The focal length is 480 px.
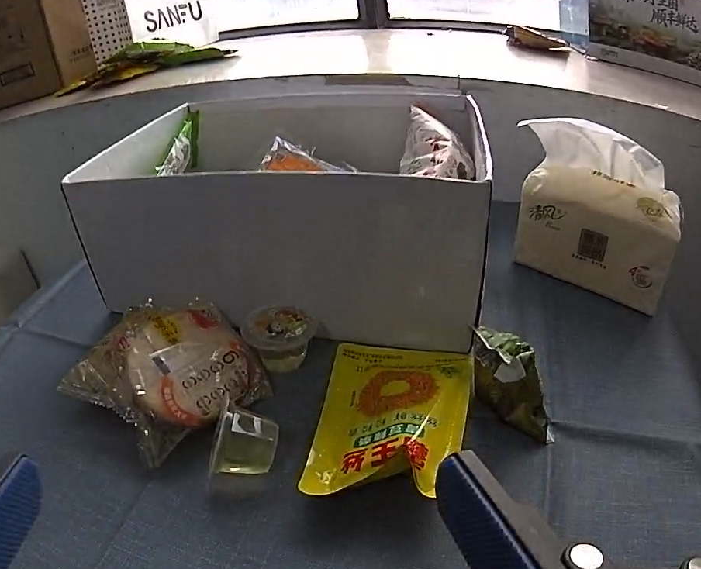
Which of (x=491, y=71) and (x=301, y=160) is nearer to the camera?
(x=301, y=160)

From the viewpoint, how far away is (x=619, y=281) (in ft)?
1.100

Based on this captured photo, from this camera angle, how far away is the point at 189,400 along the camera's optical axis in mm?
248

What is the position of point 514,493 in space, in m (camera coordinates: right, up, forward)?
(0.091, -0.104, 0.222)

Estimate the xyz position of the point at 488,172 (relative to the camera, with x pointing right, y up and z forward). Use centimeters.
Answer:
(7.7, 6.1, 24.9)

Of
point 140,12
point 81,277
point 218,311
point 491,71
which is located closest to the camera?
point 218,311

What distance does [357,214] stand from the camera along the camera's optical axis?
0.265 metres

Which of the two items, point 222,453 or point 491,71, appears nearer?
point 222,453

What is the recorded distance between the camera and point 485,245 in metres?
0.262

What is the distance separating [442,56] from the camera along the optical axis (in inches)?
22.02

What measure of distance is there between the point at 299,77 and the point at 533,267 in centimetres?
30.6

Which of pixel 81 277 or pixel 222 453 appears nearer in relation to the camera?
pixel 222 453

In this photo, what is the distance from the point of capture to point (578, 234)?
0.342m

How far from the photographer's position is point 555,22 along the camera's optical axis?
838 mm

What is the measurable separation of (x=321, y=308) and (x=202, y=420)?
0.347ft

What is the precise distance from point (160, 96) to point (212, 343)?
1.283ft

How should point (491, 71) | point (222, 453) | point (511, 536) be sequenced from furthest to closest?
point (491, 71) → point (222, 453) → point (511, 536)

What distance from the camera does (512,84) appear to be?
1.418 ft

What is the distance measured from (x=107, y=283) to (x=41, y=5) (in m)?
0.648

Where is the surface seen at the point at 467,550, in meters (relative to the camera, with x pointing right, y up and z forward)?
(0.029, -0.057, 0.092)

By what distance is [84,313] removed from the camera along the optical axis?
0.357 m

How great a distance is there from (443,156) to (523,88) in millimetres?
182

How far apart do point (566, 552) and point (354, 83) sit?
0.477 metres
